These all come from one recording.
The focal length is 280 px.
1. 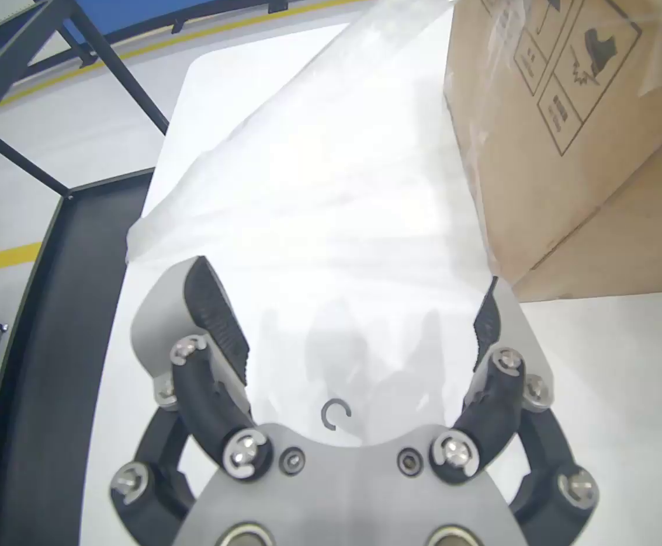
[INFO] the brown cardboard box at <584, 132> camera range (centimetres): 8.8
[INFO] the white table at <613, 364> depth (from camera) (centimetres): 14.7
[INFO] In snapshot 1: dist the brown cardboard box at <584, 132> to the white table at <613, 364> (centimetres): 14.5
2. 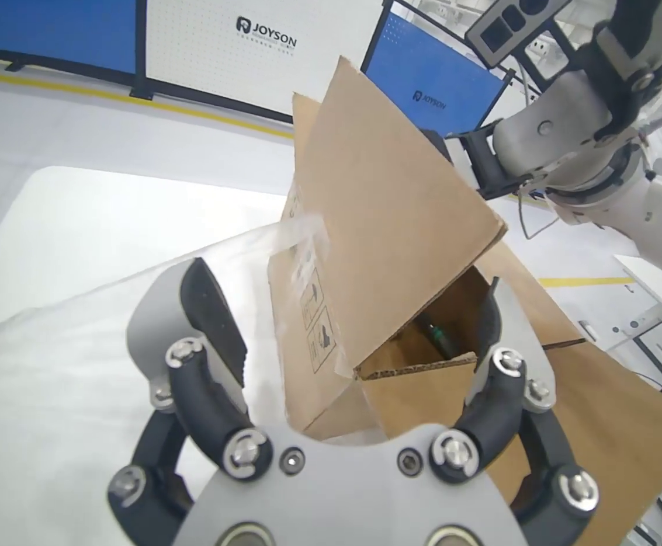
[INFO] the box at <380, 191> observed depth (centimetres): 15.3
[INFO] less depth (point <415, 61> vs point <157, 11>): point <157, 11>
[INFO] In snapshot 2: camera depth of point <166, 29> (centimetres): 167.2
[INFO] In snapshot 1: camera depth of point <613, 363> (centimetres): 14.7
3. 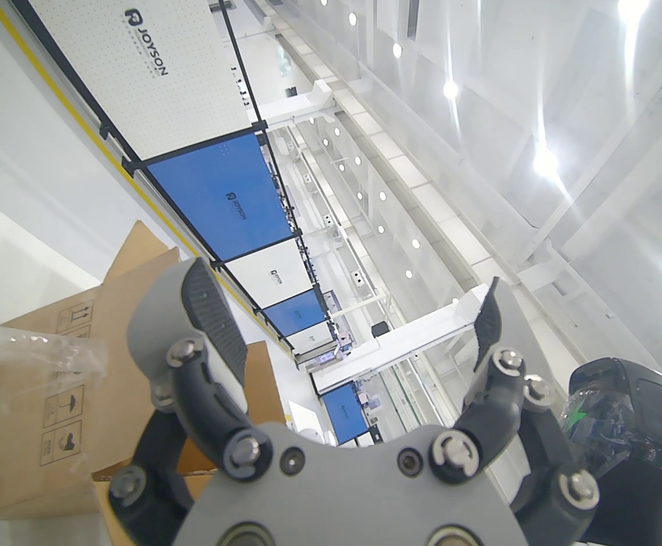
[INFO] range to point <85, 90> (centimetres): 178.6
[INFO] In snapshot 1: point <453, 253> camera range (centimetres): 19.9
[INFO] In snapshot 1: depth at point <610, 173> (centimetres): 8.0
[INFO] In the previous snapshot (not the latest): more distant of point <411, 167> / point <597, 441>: point <597, 441>
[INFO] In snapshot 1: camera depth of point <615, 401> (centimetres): 14.1
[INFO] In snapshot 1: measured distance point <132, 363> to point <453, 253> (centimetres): 25.6
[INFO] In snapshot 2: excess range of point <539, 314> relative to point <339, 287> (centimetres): 9.0
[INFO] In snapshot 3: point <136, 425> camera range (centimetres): 27.0
